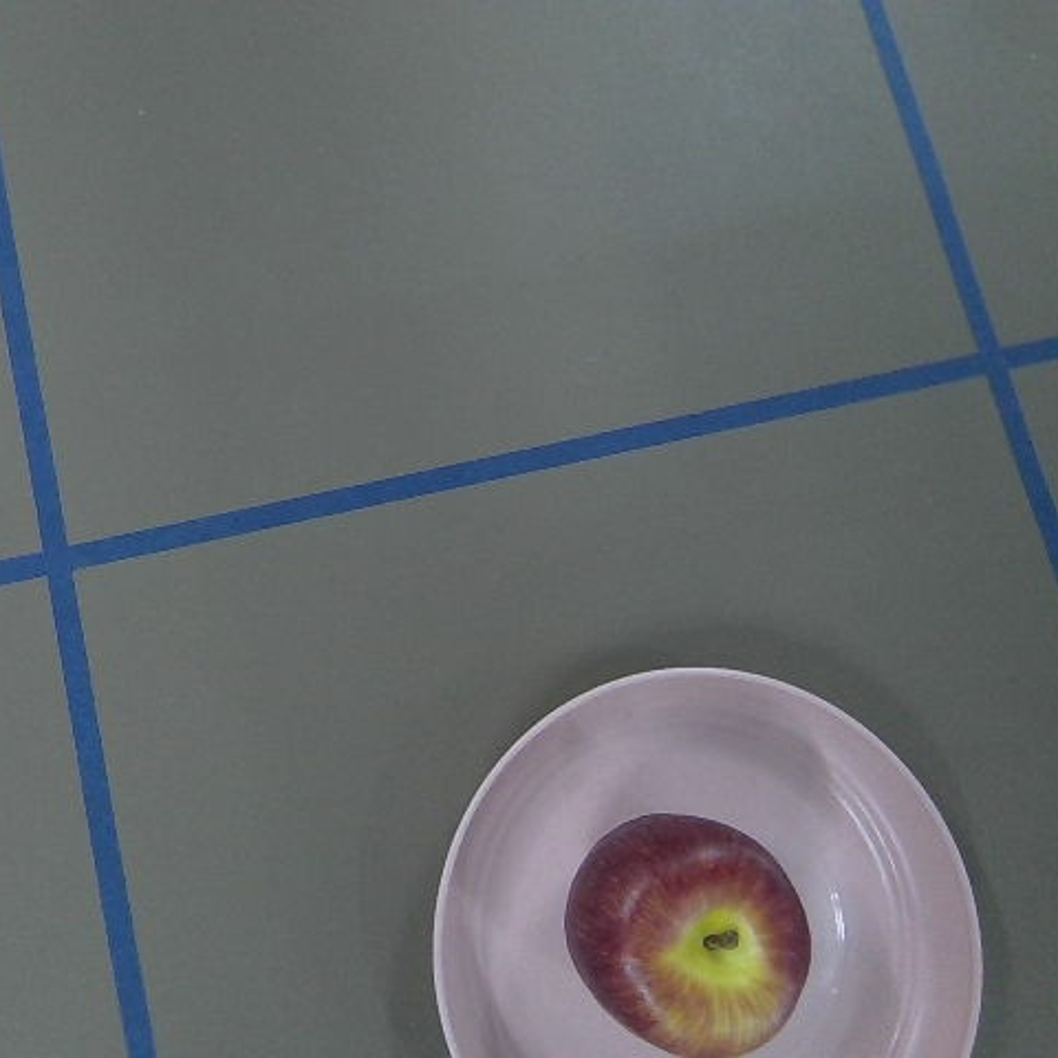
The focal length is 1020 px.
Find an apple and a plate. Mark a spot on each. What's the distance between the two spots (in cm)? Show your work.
Apple: pixel (684, 915), depth ≈ 32.4 cm
Plate: pixel (743, 750), depth ≈ 39.6 cm
Gap across the image ≈ 5.7 cm
Depth gap = 39.6 - 32.4 = 7.2 cm
Straight-line distance = sqrt(gap across the image^2 + depth gap^2) = sqrt(5.7^2 + 7.2^2) = 9.2 cm
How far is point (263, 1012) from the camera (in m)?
0.380
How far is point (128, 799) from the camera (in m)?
0.392
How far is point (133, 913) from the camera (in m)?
0.385
